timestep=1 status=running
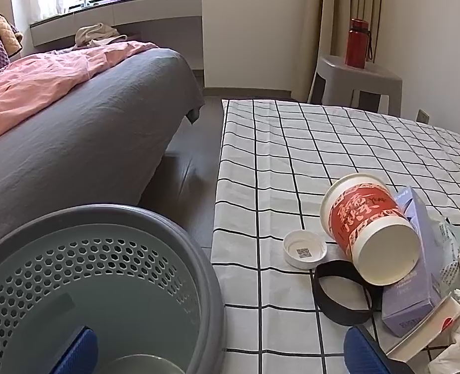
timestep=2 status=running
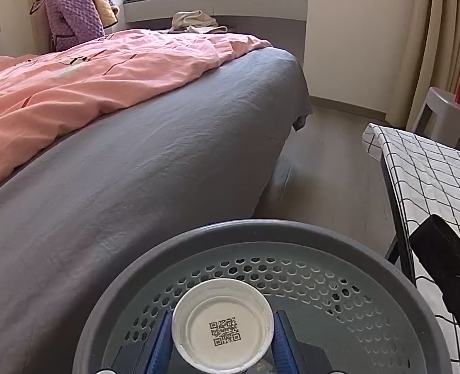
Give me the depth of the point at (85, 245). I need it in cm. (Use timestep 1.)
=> 30.2 centimeters.
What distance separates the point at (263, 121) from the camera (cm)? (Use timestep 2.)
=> 65.8 centimeters.
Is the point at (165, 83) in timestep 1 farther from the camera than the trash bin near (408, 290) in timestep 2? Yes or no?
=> Yes.
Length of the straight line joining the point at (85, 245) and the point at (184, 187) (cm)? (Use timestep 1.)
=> 90.7 centimeters.
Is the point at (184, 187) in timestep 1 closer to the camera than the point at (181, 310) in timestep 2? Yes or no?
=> No.
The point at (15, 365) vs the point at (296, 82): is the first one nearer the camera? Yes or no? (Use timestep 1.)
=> Yes.
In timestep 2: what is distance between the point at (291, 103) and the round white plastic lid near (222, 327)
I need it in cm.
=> 92.7 centimeters.
